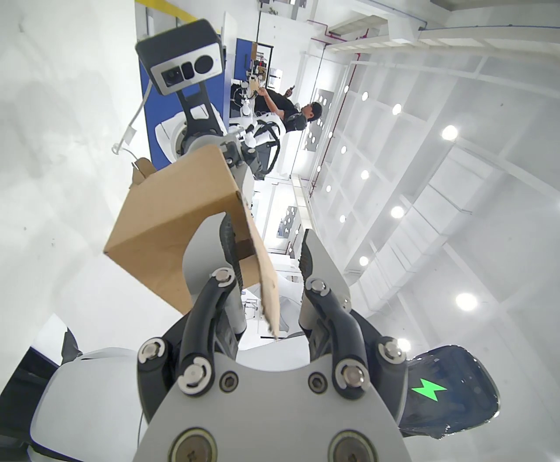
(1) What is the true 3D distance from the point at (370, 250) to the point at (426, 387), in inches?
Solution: 198.6 inches.
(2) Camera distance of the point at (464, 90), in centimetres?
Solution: 302.9 centimetres.
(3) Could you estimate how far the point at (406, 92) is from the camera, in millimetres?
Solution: 4105 millimetres.
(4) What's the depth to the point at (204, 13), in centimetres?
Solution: 263.1 centimetres.
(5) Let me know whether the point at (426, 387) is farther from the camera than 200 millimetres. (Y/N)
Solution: Y.
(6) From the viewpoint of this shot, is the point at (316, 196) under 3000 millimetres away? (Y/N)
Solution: N.
